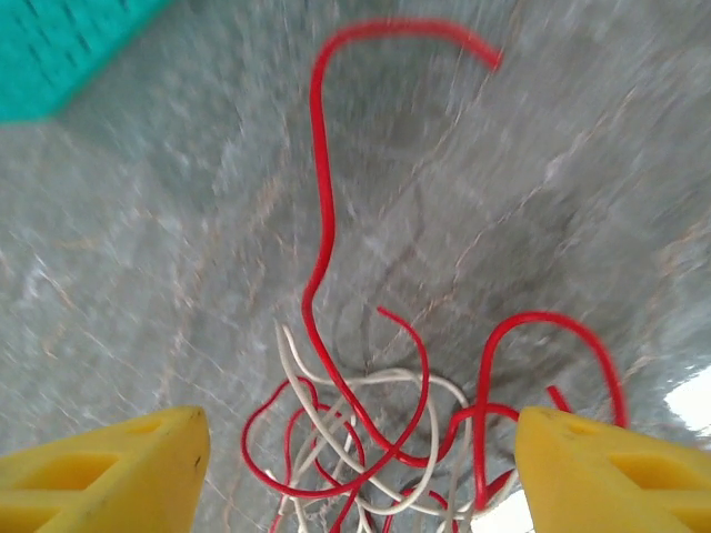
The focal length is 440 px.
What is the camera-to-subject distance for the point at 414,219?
0.14 m

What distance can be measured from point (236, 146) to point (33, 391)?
6.71 inches

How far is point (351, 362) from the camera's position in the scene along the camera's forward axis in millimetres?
153

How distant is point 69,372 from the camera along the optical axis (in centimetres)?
20.7

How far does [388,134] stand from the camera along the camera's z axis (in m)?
0.14

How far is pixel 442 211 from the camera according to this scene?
13.7 cm

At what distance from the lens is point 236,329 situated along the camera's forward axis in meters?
0.17

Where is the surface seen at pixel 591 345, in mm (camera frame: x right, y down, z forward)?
(67, 24, 125)

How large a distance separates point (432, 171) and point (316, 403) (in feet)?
0.30

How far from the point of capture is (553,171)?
0.12 meters

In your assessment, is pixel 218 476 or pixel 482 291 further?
pixel 218 476

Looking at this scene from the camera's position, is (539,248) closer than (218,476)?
Yes

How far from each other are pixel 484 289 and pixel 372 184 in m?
0.05

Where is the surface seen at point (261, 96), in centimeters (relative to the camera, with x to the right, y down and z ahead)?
(-3.6, -6.1, 15.7)

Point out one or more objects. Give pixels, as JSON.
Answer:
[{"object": "cables", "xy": [378, 416]}]

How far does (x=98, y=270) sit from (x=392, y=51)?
0.514 feet

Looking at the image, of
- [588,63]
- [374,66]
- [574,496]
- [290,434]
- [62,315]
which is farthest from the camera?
[62,315]

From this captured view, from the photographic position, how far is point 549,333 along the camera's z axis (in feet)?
0.42
